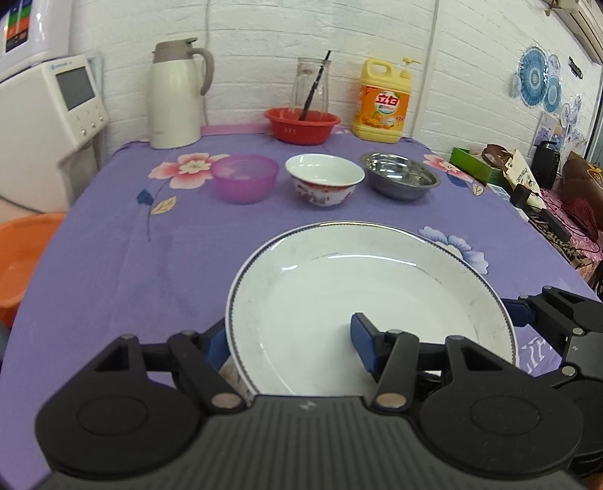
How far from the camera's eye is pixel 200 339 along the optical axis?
0.345ft

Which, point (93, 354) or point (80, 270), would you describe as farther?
point (80, 270)

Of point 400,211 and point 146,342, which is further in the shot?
point 400,211

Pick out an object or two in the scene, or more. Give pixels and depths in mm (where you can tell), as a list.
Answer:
- purple flowered tablecloth (151,264): 269 mm
- steel bowl (400,180)
- white thermos jug (175,94): 485 mm
- purple plastic bowl (244,178)
- large white plate (339,294): 178 mm
- yellow detergent bottle (383,102): 657 mm

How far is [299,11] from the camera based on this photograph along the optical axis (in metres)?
0.532

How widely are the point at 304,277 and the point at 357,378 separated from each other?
0.073m

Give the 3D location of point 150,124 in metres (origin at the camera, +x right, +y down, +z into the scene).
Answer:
(-0.367, -0.289, 0.522)

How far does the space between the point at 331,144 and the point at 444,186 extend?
11.13 inches

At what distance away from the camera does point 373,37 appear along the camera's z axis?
2.043 feet

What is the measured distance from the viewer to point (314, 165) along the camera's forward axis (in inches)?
16.82

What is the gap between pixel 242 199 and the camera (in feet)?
1.216

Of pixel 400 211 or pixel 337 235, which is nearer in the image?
pixel 337 235

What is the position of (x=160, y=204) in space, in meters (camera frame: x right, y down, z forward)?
(-0.216, -0.065, 0.360)

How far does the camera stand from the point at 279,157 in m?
0.541

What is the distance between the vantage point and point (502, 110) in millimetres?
882

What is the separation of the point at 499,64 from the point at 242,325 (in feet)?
4.113

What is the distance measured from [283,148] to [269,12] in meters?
0.391

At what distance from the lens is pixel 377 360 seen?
103 mm
